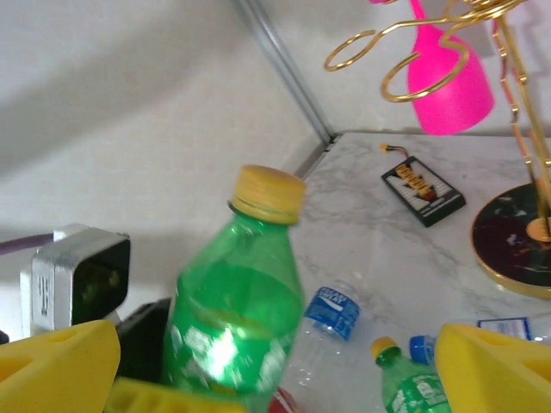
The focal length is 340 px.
offset from gripper axis to the yellow cap at column 269, row 195	0 cm left / 2 cm up
end effector approach distance the yellow cap at column 269, row 195	6 cm
